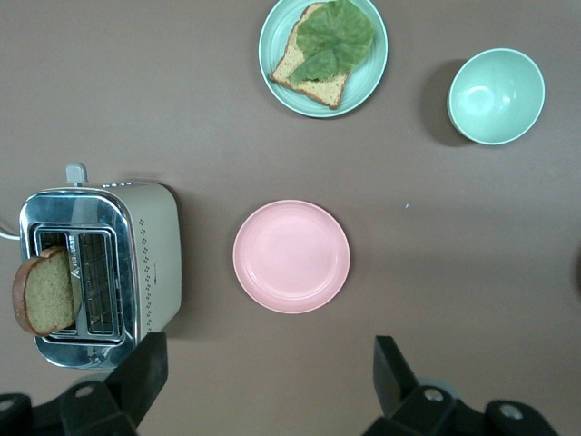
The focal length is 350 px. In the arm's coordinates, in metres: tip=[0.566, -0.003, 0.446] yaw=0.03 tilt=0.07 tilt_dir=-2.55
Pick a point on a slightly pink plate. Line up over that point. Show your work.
Slightly pink plate: at (291, 247)
Where the gripper would land: (303, 225)
Error right in the picture: about -0.021 m
Error up in the picture: about -0.039 m
Picture right, in the arm's axes = (cos(yaw), sin(yaw)) = (cos(0.03), sin(0.03)) = (1.000, 0.030)
Picture up, in the arm's axes = (-sin(yaw), cos(yaw)) = (-0.030, 1.000)
Move = error right * picture right + error up * picture up = -0.021 * (1.000, 0.030) + (-0.039) * (-0.030, 1.000) = (-0.020, -0.040) m
Goal = tip + move = (0.566, -0.003) + (-0.020, -0.040) = (0.546, -0.043) m
Length of the move = sqrt((-0.020)^2 + (-0.040)^2) = 0.045 m
Already lined up (within 0.02 m)? 0.045 >= 0.02, so no
